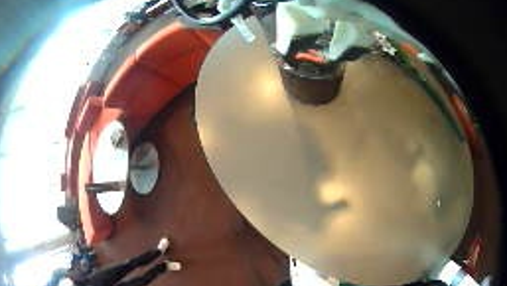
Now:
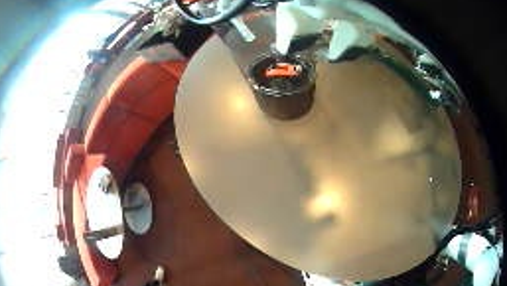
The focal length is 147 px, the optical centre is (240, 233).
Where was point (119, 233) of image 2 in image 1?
[121, 189]
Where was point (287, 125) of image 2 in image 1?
[307, 109]
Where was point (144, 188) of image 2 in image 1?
[155, 149]
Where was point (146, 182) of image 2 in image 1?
[158, 144]
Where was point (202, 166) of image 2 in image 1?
[215, 136]
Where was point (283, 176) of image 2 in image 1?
[292, 159]
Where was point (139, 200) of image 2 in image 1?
[147, 160]
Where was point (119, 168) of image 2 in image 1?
[133, 125]
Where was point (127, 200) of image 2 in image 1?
[135, 158]
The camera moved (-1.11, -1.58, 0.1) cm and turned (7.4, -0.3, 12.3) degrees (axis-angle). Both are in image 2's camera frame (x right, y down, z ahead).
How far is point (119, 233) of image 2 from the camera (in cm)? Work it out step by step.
Match in image 1: (121, 189)
Lens distortion: too large to triangulate
Estimated depth ≈ 101.1 cm
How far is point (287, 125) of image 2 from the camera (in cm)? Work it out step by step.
Match in image 1: (307, 109)
Lens distortion: too large to triangulate
Estimated depth ≈ 25.1 cm
